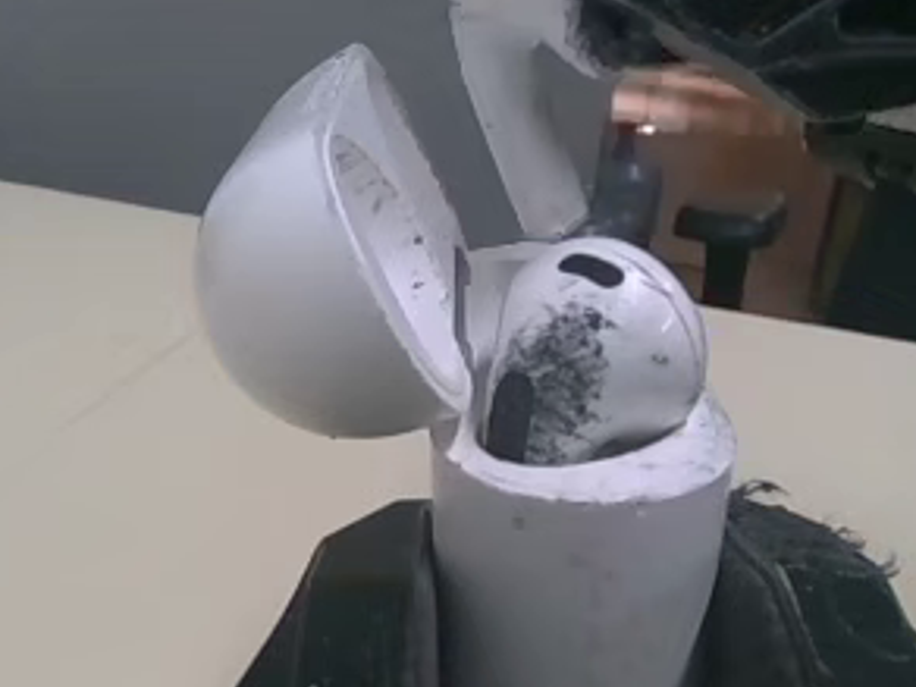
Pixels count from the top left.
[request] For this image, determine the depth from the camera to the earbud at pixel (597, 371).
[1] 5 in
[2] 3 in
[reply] 2
